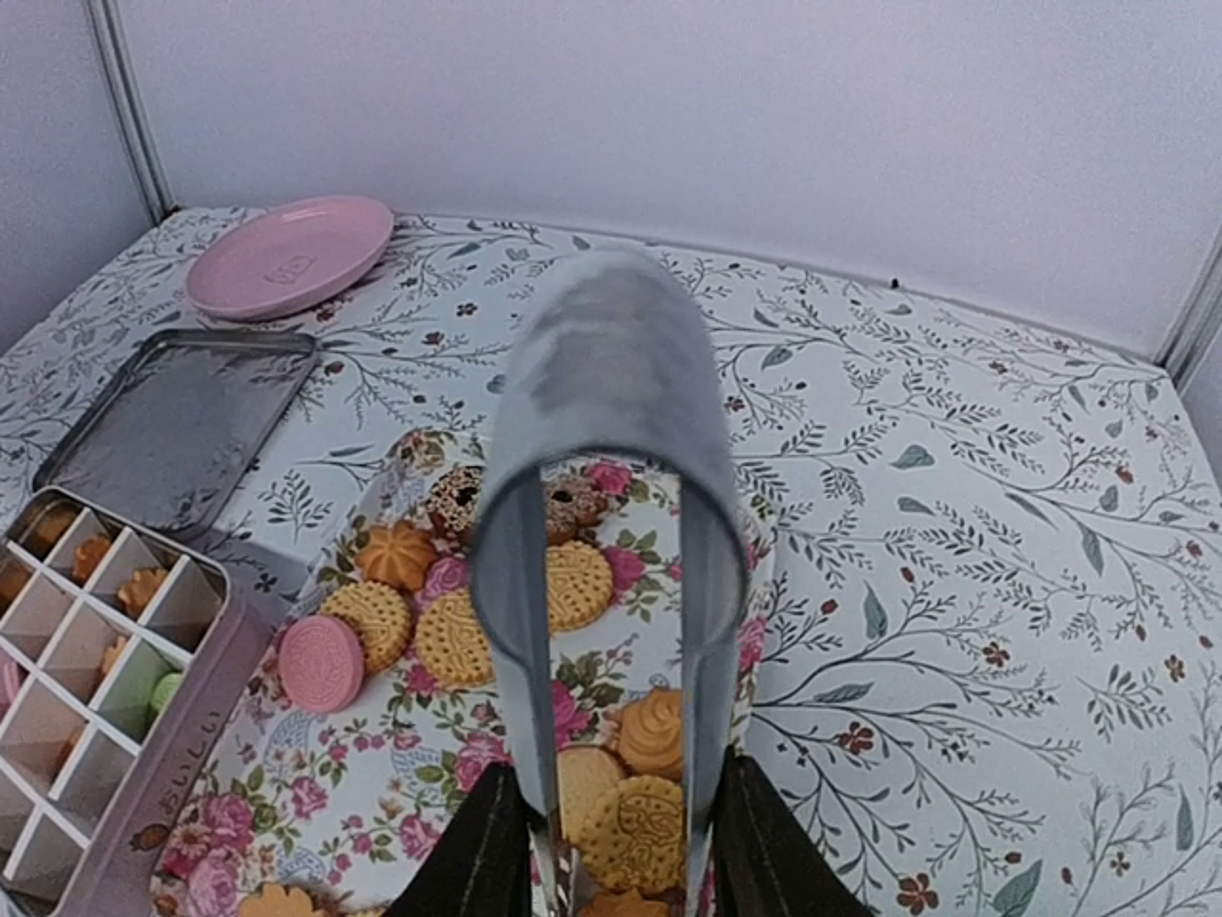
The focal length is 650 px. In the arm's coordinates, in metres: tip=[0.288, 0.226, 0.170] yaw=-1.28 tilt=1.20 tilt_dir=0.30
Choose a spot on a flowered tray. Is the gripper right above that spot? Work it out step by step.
Flowered tray: at (333, 803)
Spot straight below the gripper: (626, 884)
Offset right in the picture ≈ -0.121 m
Offset up in the picture ≈ 0.027 m
Picture right, in the arm's axes = (cos(yaw), sin(yaw)) = (cos(-1.28), sin(-1.28)) = (0.287, -0.958)
Picture up, in the arm's axes = (-sin(yaw), cos(yaw)) = (0.958, 0.287)
Move = offset right × picture right + offset up × picture up = -0.121 × (0.287, -0.958) + 0.027 × (0.958, 0.287) = (-0.009, 0.124) m
Target = tip + move = (0.288, 0.226) + (-0.009, 0.124) = (0.279, 0.350) m
Length of the move = √((-0.009)² + 0.124²) = 0.124 m
Lined up (within 0.02 m)? 0.124 ≥ 0.02, so no
